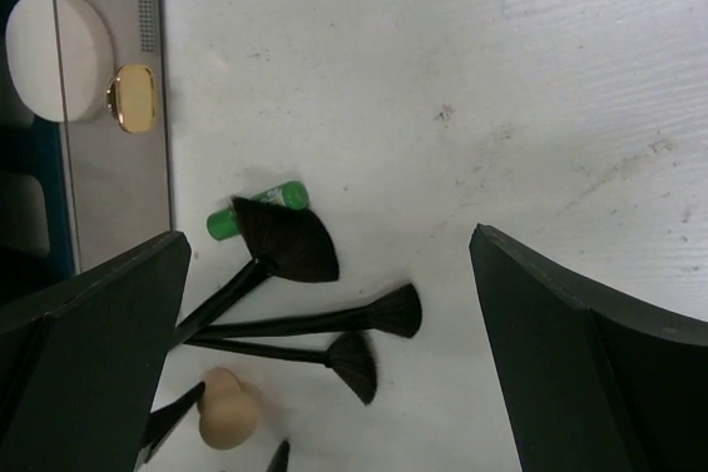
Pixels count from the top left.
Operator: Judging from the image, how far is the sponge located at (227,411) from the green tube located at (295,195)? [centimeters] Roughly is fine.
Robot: 16
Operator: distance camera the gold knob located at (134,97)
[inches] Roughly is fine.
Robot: 11
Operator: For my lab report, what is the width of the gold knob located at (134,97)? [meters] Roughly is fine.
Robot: 0.03
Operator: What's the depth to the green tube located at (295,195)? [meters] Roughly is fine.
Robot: 0.29
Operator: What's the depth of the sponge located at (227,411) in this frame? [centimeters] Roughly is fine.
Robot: 33
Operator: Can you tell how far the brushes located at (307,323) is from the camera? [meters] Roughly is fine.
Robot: 0.31
